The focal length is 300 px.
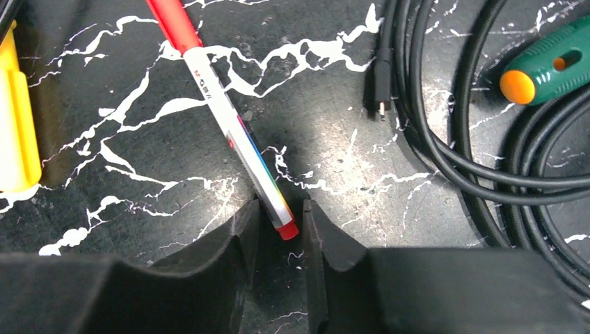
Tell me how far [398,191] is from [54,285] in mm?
145

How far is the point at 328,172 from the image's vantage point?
6.00 inches

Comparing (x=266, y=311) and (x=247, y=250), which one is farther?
(x=266, y=311)

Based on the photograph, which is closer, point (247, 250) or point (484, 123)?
point (247, 250)

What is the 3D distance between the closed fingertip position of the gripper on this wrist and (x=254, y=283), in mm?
44

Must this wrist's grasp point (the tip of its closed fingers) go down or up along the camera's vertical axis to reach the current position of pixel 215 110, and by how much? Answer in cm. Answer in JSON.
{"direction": "up", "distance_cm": 4.5}

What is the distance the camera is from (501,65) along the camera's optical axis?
5.90 inches

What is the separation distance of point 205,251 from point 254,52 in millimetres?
103

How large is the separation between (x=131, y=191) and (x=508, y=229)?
19.5cm

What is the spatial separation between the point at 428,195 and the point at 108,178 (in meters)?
0.163

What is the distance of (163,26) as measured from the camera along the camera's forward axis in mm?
142

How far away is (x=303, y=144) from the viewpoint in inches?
5.96

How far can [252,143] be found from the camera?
143mm

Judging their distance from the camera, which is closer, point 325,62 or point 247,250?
point 247,250

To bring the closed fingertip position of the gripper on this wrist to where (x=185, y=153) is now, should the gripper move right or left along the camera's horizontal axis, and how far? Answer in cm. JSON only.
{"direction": "left", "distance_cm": 4.7}

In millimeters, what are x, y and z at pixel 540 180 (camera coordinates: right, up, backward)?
(113, -5, -137)

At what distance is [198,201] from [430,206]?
0.118 metres

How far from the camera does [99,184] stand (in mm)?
152

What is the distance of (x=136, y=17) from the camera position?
0.479 ft

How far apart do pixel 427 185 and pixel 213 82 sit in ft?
0.383

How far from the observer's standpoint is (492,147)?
0.153 meters

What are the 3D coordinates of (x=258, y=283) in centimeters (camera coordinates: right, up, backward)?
(-1.9, -5.9, -15.6)

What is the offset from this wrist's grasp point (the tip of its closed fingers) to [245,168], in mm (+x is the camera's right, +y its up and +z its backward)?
(-17, 19, -2)

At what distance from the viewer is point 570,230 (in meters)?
0.156

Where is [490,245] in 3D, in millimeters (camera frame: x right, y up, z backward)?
(101, -39, -155)
